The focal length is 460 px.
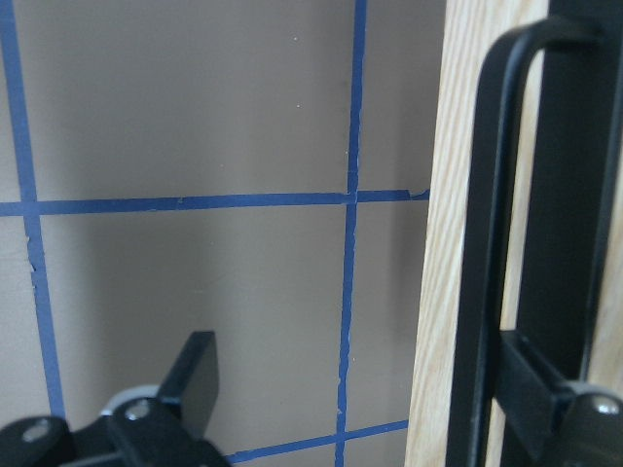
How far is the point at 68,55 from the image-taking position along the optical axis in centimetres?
29.8

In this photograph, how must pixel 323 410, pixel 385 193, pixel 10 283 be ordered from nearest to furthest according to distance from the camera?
pixel 10 283, pixel 385 193, pixel 323 410

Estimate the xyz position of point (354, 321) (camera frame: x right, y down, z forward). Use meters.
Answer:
(0.032, 0.082, 0.414)

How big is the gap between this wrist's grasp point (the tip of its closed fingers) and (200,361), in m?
0.057

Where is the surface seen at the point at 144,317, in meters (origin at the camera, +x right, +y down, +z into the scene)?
(-0.137, 0.067, 0.356)

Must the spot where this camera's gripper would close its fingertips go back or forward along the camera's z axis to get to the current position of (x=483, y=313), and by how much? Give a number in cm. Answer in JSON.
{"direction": "back", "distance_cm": 2.7}

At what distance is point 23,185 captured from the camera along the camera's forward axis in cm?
30.8

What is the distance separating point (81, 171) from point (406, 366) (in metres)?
0.330

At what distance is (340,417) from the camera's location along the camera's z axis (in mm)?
436

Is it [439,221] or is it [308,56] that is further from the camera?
[308,56]

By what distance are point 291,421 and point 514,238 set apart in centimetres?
32.7

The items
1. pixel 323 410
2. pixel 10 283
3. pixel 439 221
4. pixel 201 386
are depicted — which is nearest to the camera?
pixel 201 386

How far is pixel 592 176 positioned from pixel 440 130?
3.45 inches

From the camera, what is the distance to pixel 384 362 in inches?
17.15

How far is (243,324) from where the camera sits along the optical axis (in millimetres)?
382

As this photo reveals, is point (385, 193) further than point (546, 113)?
Yes

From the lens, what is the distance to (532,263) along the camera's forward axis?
15.0 centimetres

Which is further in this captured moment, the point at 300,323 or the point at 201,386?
the point at 300,323

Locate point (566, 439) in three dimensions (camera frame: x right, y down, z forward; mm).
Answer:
(46, 39, 84)

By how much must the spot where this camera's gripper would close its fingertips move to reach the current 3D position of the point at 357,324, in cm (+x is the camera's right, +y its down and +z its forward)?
(2.3, 4.6, 25.7)

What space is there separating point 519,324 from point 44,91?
31.3 centimetres

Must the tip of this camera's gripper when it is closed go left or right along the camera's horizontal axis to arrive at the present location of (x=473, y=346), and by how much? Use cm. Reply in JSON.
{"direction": "right", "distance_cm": 3.5}

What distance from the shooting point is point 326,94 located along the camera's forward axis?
13.98 inches

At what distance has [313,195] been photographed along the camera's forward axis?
372 millimetres

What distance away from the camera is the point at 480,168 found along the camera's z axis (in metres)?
0.129

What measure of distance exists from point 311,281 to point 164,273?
0.396ft

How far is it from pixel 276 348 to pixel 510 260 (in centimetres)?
27.7
